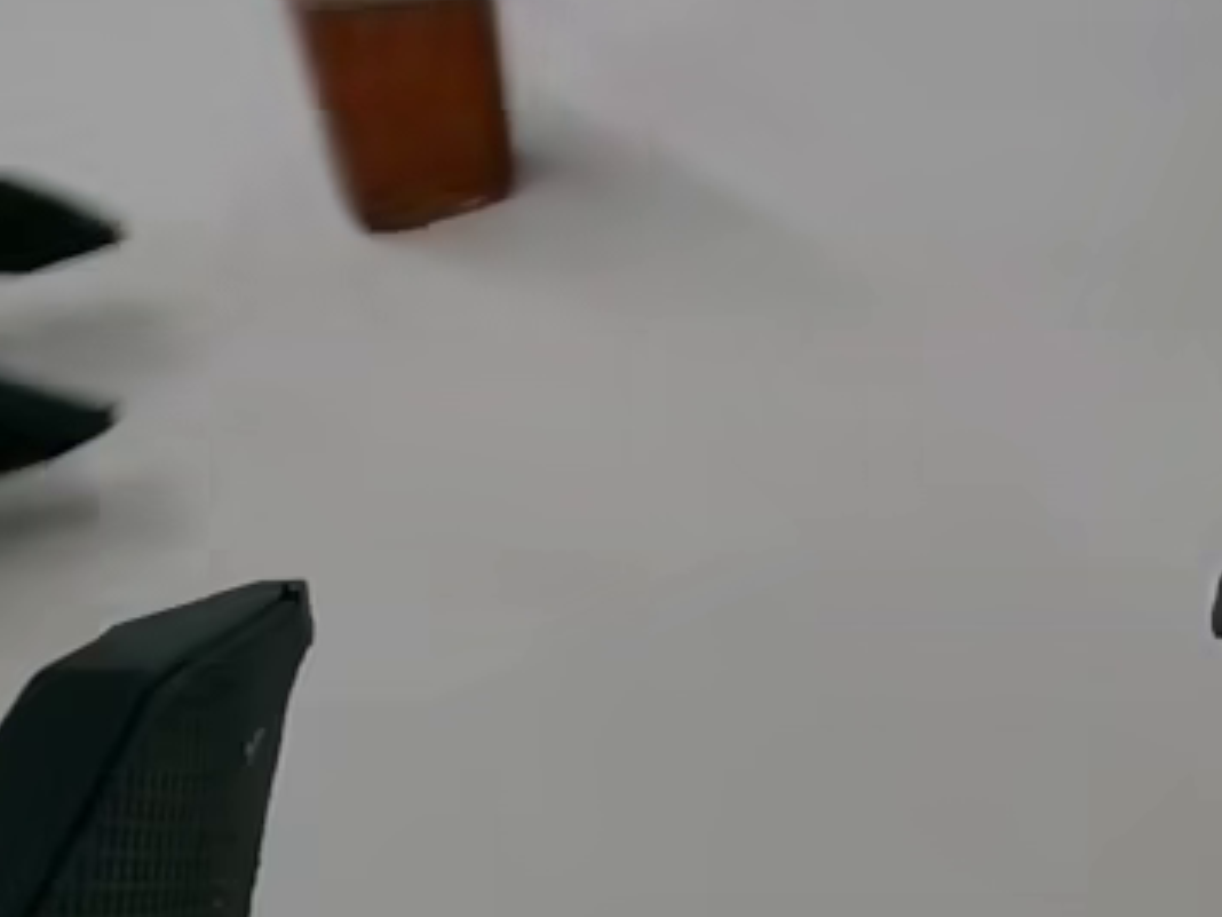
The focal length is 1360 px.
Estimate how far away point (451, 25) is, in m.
0.388
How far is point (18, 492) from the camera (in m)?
0.331
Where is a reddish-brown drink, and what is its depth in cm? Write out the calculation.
Pixel: (406, 108)
Opposite edges: (393, 1), (428, 225)
Size in pixels = sqrt((428 - 393)^2 + (225 - 1)^2) = 227 px
Real size: about 6.8 cm
Distance = focal length * real size / size in pixels = 1360 * 6.8 / 227 = 40.7 cm
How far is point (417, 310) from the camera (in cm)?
38.4
